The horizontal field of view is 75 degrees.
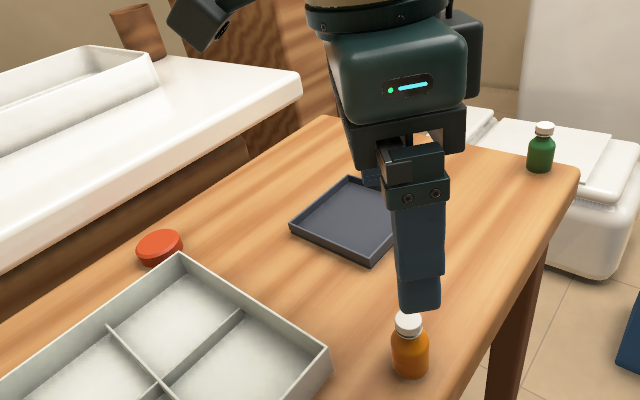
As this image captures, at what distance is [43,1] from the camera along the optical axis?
1.720m

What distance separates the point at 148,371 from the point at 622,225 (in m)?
1.255

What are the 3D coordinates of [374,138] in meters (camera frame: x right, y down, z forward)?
(0.022, -0.025, 0.165)

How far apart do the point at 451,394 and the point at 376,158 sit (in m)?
0.246

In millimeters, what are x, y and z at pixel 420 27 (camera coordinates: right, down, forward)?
(39, -67, 161)

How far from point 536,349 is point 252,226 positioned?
1.007 metres

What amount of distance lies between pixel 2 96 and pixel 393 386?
93.6cm

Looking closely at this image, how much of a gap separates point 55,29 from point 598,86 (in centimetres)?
215.4

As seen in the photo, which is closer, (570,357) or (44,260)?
(44,260)

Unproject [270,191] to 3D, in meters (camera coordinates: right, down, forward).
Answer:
(-0.071, -0.012, 0.593)

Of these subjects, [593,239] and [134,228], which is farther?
[593,239]

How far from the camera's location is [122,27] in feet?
2.915

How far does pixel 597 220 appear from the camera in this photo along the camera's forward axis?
116.1 centimetres

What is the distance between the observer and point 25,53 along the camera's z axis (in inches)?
67.84

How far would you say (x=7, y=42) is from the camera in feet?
5.476

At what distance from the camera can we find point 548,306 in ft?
4.138

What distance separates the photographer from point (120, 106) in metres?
0.726

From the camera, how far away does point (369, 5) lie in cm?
16.2

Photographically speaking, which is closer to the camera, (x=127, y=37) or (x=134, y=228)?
(x=134, y=228)

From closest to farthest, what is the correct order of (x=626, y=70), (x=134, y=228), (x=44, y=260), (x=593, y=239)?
1. (x=44, y=260)
2. (x=134, y=228)
3. (x=593, y=239)
4. (x=626, y=70)

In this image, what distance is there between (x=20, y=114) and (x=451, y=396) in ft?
2.272

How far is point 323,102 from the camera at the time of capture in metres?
1.131

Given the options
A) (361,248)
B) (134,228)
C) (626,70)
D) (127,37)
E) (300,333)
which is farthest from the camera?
(626,70)
